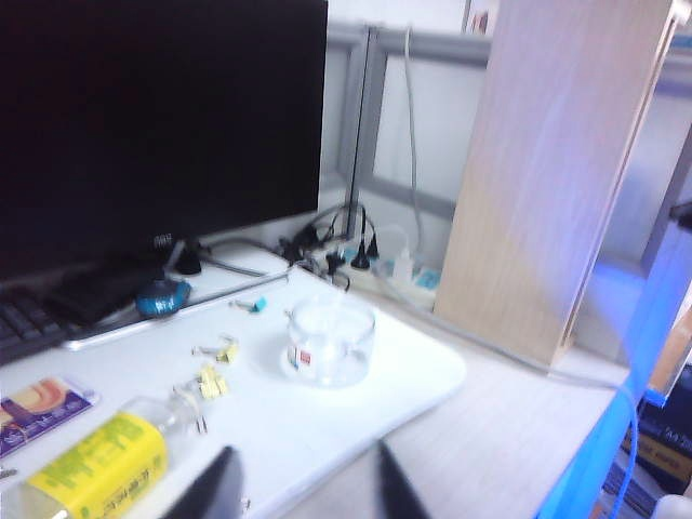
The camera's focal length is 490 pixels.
Query: Please report the distance between the lens and the wide white tabletop at (357,415). Don't guess: give 'not visible' if it isn't shown.
Result: Maybe 20.1 inches.
